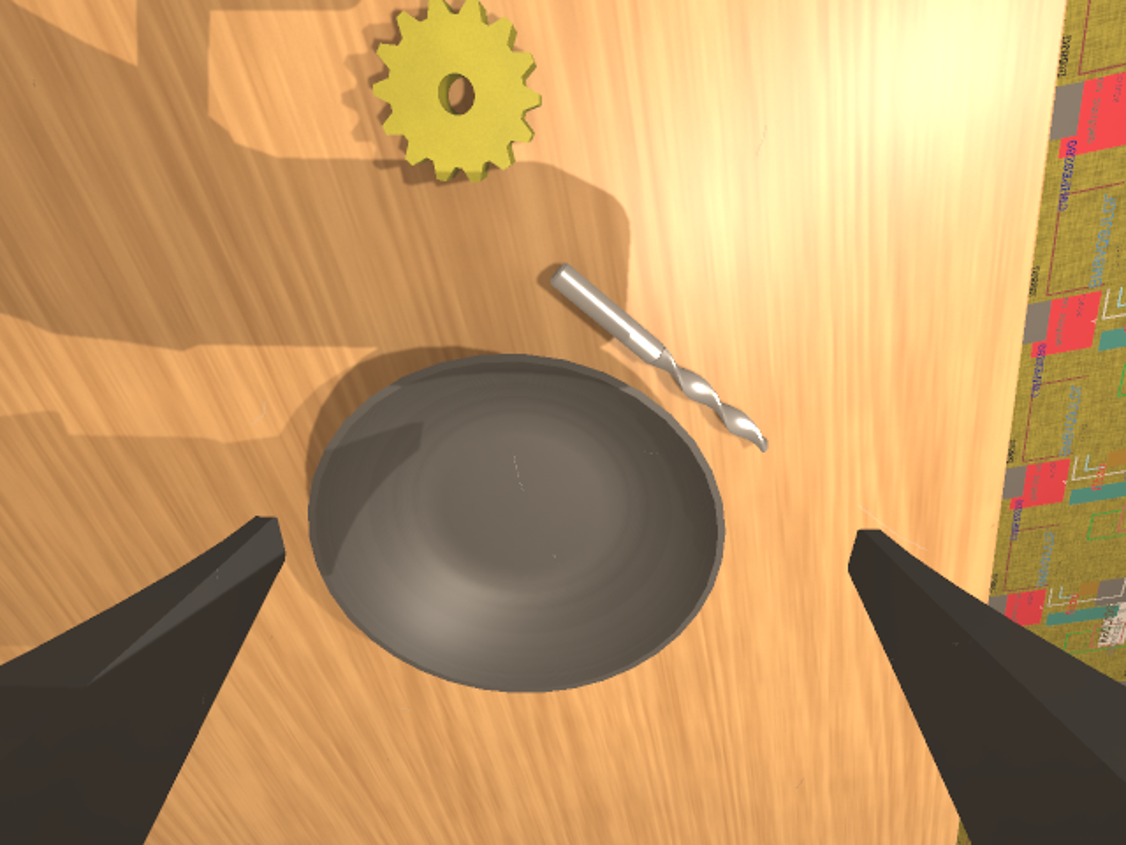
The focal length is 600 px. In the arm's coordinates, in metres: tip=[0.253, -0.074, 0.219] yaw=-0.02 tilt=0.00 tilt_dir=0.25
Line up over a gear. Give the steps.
Gear: pixel (433, 80)
Going straight down, the gripper lands at: (568, 319)
Offset right in the image ≈ -0.044 m
Offset up in the image ≈ 0.082 m
Image right, in the arm's axes = (cos(yaw), sin(yaw)) = (cos(-0.02), sin(-0.02)) = (1.000, -0.020)
Image up, in the arm's axes = (-sin(yaw), cos(yaw)) = (0.020, 1.000)
Move = offset right · image right + offset up · image up = -0.044 · (1.000, -0.020) + 0.082 · (0.020, 1.000) = (-0.042, 0.083) m
Target = tip + move = (0.253, -0.074) + (-0.042, 0.083) = (0.211, 0.009) m
Length of the move = √((-0.042)² + 0.083²) = 0.093 m
Lined up before moving (within 0.02 m)? 0.093 ≥ 0.02, so no
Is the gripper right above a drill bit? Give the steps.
Drill bit: pixel (650, 349)
Going straight down, the gripper lands at: (568, 319)
Offset right in the image ≈ 0.032 m
Offset up in the image ≈ -0.008 m
Image right, in the arm's axes = (cos(yaw), sin(yaw)) = (cos(-0.02), sin(-0.02)) = (1.000, -0.020)
Image up, in the arm's axes = (-sin(yaw), cos(yaw)) = (0.020, 1.000)
Move = offset right · image right + offset up · image up = 0.032 · (1.000, -0.020) + (-0.008) · (0.020, 1.000) = (0.032, -0.009) m
Target = tip + move = (0.253, -0.074) + (0.032, -0.009) = (0.285, -0.083) m
Length of the move = √(0.032² + (-0.009)²) = 0.033 m
Lined up (within 0.02 m)? 0.033 ≥ 0.02, so no
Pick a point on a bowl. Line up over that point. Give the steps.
Bowl: pixel (516, 523)
Going straight down, the gripper lands at: (568, 319)
Offset right in the image ≈ -0.022 m
Offset up in the image ≈ -0.097 m
Image right, in the arm's axes = (cos(yaw), sin(yaw)) = (cos(-0.02), sin(-0.02)) = (1.000, -0.020)
Image up, in the arm's axes = (-sin(yaw), cos(yaw)) = (0.020, 1.000)
Move = offset right · image right + offset up · image up = -0.022 · (1.000, -0.020) + (-0.097) · (0.020, 1.000) = (-0.024, -0.097) m
Target = tip + move = (0.253, -0.074) + (-0.024, -0.097) = (0.229, -0.171) m
Length of the move = √((-0.024)² + (-0.097)²) = 0.100 m
Lined up before moving (within 0.02 m)? 0.100 ≥ 0.02, so no
